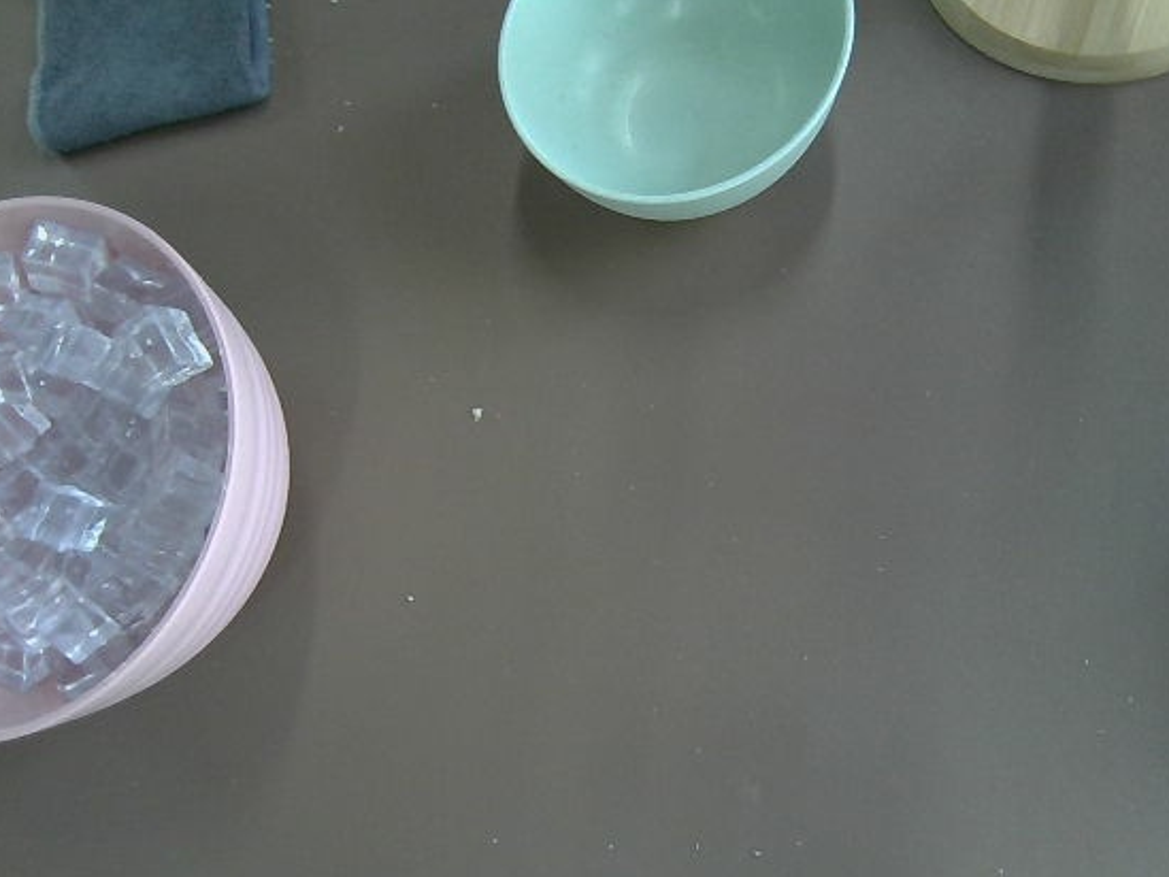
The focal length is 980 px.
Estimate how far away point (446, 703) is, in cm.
39.8
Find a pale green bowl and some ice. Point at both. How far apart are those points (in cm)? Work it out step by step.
Pale green bowl: at (667, 94), depth: about 41.6 cm
Ice: at (62, 256), depth: about 37.3 cm
Offset across the image: about 24.4 cm
Depth offset = 41.6 - 37.3 = 4.3 cm
Distance = sqrt(offset across the image^2 + depth offset^2) = sqrt(24.4^2 + 4.3^2) = 24.8 cm
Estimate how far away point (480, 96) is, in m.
0.45
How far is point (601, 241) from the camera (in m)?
0.42
